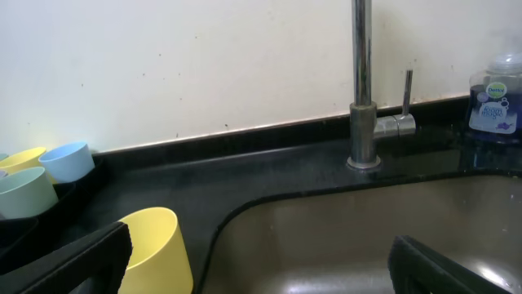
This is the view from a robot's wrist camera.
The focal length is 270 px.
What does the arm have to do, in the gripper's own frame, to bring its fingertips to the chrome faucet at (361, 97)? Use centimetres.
14.1 cm right; 4.0 cm down; 30.7 cm forward.
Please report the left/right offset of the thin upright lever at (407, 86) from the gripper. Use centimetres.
20.2 cm right.
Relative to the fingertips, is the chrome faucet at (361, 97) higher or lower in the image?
Higher.
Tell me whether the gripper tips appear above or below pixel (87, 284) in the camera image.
Above.
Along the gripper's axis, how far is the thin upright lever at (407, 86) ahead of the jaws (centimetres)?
30.6 cm.
